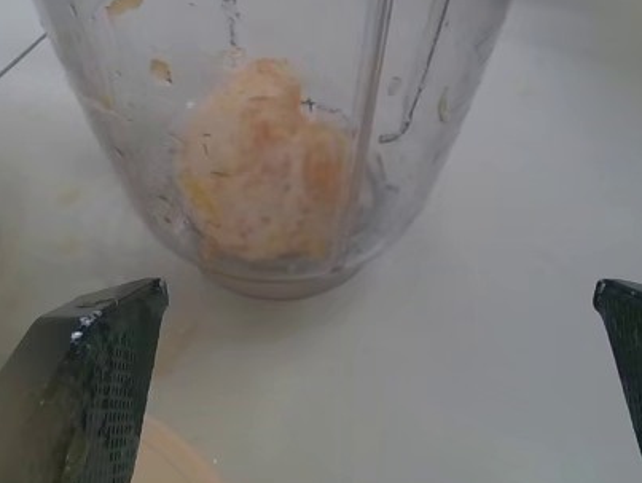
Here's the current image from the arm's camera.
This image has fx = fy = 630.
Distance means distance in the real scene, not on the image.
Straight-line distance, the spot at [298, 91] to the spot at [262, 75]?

~9 millimetres

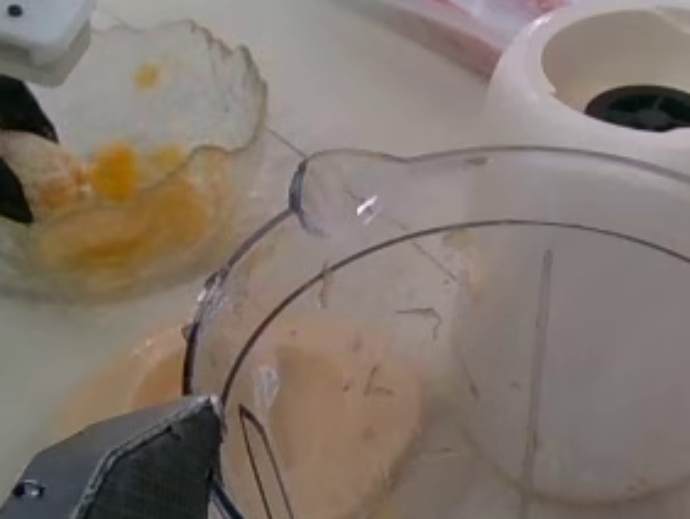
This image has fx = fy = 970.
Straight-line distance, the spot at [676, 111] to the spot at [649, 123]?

~17 millimetres

